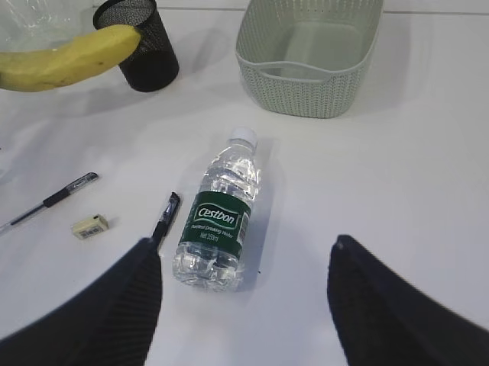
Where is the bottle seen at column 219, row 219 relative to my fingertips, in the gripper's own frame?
left 1.8 centimeters; down 11.4 centimeters; forward 19.9 centimeters

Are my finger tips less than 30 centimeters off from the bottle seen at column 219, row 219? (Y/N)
Y

